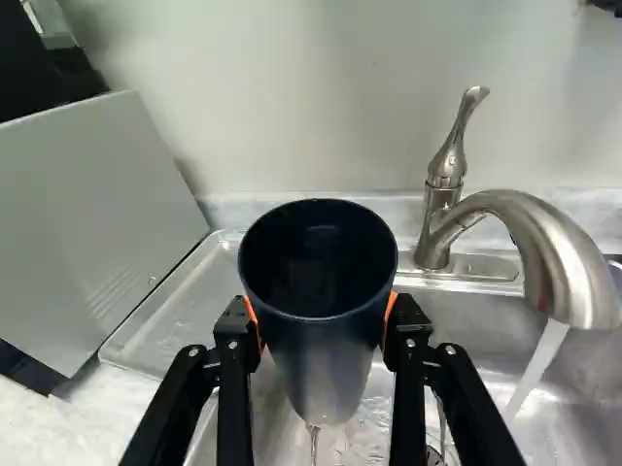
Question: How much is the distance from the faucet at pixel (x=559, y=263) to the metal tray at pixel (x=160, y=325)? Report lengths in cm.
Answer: Roughly 51.3 cm in a straight line.

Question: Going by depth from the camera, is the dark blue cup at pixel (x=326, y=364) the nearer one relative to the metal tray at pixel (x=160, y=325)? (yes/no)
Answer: yes

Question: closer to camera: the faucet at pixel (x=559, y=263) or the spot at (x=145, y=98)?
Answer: The faucet at pixel (x=559, y=263) is closer.

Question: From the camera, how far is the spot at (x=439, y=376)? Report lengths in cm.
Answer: The spot at (x=439, y=376) sits about 11.3 cm away.

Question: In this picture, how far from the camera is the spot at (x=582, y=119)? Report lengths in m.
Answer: It's 0.319 m away.

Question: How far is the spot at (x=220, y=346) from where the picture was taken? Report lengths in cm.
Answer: The camera is 12.0 cm from the spot at (x=220, y=346).

